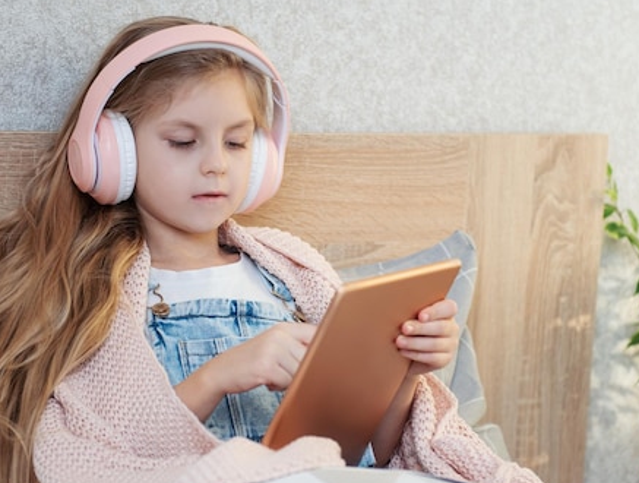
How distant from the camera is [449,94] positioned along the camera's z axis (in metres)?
1.80

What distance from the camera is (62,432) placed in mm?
1222

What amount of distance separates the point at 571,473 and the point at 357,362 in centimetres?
88

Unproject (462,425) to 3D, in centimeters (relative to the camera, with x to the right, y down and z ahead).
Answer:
(17, 21, 137)

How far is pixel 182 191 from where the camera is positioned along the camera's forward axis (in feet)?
4.50

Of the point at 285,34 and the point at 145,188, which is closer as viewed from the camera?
the point at 145,188

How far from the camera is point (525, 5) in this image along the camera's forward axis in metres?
1.84

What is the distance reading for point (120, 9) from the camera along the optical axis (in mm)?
1552

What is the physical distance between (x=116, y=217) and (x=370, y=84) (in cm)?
48

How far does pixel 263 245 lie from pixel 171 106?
239mm

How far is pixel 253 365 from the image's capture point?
120cm

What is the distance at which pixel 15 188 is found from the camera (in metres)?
1.49

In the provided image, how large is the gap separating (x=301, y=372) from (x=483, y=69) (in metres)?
0.87

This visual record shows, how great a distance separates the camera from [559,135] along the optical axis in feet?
6.03

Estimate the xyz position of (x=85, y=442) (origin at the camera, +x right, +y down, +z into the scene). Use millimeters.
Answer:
(-238, 205, 1206)

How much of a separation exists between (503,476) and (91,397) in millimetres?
450

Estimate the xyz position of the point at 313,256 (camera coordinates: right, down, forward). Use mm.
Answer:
(-7, 20, 1516)

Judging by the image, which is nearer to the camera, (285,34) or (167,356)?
(167,356)

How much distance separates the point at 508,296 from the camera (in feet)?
6.02

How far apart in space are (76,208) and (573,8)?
89 cm

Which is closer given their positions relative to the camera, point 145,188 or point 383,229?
point 145,188
